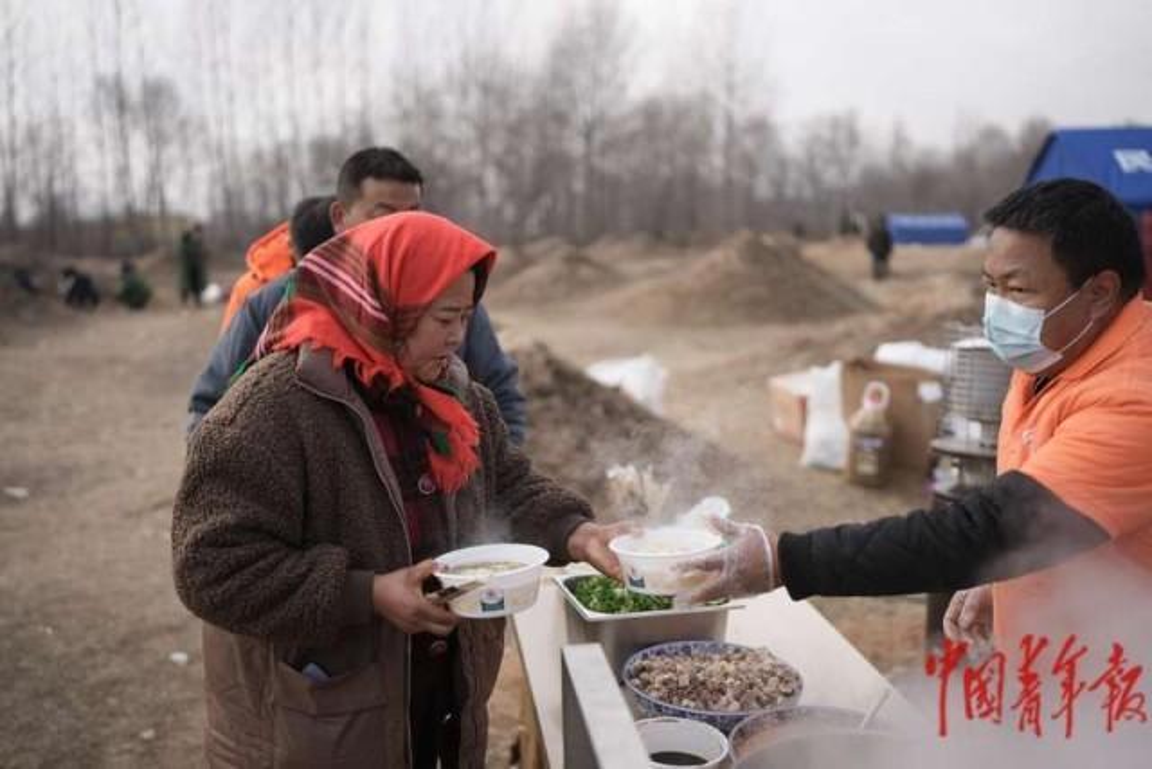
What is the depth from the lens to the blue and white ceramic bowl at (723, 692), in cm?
193.5
